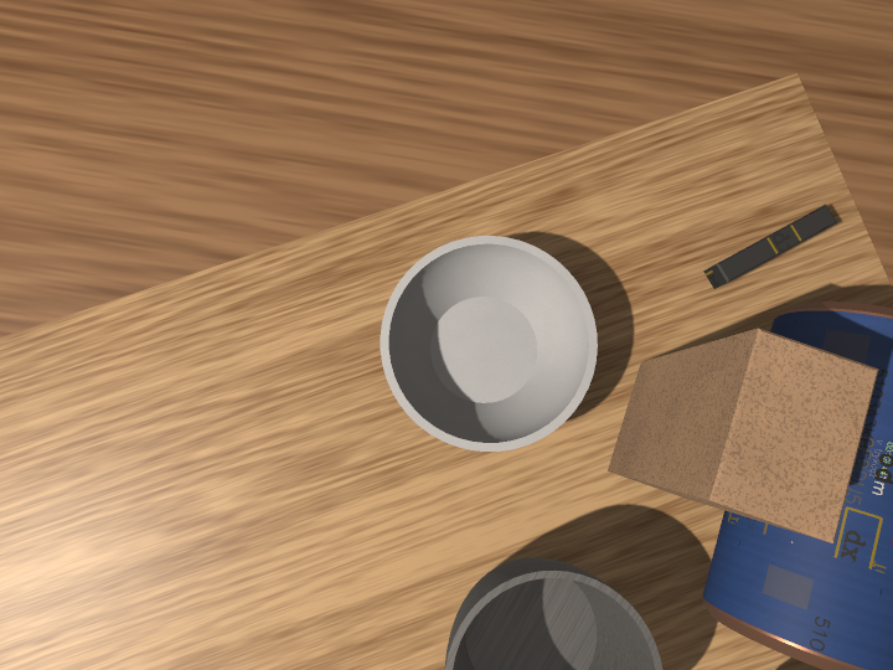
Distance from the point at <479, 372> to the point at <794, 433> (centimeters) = 12.9
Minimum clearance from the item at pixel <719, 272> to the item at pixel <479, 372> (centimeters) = 6.4
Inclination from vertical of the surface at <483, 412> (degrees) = 38
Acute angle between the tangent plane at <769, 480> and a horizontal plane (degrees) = 0
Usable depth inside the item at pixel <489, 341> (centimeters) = 2.7
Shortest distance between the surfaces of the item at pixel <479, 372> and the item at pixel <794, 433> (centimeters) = 2.4
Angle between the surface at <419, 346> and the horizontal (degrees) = 53
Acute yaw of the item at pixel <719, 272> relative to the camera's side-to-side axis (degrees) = 28
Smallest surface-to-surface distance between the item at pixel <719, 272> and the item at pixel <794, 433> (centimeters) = 4.1
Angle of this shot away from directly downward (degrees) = 8
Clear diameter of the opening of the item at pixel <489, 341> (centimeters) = 7.7
